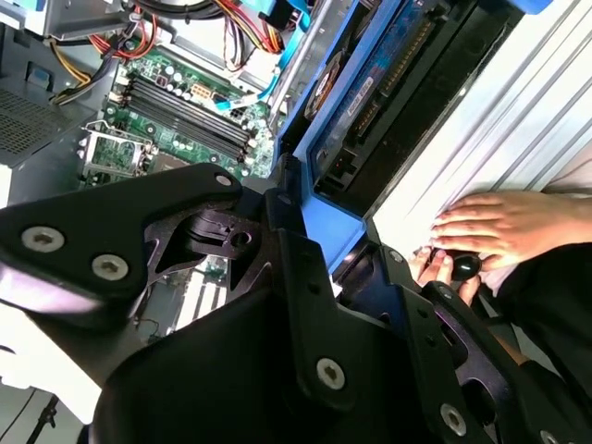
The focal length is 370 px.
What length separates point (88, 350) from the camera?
63 millimetres

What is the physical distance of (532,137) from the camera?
0.44m

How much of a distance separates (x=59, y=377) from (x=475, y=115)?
1.515 ft

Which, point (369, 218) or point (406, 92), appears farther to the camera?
point (369, 218)

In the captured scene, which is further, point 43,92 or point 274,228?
point 43,92

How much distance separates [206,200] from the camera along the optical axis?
0.10m

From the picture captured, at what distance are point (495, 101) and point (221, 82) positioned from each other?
307 mm

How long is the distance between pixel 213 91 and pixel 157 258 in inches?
12.59

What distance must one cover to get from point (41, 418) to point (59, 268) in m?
1.56

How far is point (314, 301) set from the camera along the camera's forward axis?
3.14 inches

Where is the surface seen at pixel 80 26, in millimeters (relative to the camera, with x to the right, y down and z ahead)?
(-153, -139, 259)

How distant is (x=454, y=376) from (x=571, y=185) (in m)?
0.54

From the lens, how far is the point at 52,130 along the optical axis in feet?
1.09

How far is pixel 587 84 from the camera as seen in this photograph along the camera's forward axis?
0.41m

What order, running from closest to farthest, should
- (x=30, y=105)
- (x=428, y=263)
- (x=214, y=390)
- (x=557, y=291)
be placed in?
(x=214, y=390), (x=30, y=105), (x=428, y=263), (x=557, y=291)

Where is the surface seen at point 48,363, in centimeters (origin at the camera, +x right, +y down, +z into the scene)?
(-4.4, 2.6, 6.4)

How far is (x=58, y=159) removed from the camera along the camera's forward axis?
348 mm

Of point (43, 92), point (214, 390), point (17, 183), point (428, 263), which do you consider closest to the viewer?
point (214, 390)

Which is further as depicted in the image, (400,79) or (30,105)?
(30,105)

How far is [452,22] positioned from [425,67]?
0.048 feet

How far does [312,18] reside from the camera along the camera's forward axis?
27.0cm

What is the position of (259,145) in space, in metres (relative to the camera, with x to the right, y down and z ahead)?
(-0.040, -0.084, 0.411)

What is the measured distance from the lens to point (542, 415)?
3.35 inches
